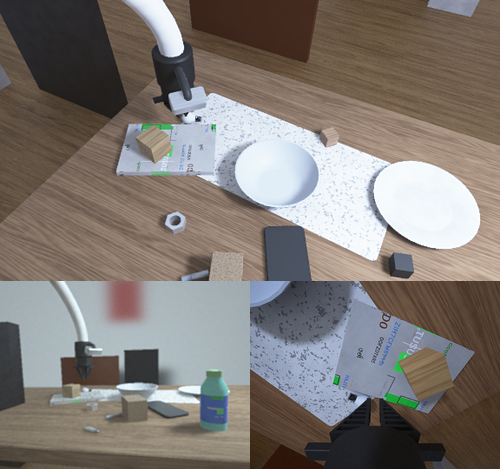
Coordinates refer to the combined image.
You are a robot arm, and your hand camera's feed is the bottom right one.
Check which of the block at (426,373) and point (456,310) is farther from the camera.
Point (456,310)
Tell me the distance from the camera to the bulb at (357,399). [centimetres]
19 cm
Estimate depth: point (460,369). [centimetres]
17 cm
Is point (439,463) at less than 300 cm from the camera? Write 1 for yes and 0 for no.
1
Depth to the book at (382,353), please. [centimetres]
16 cm
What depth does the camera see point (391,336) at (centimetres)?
15 cm
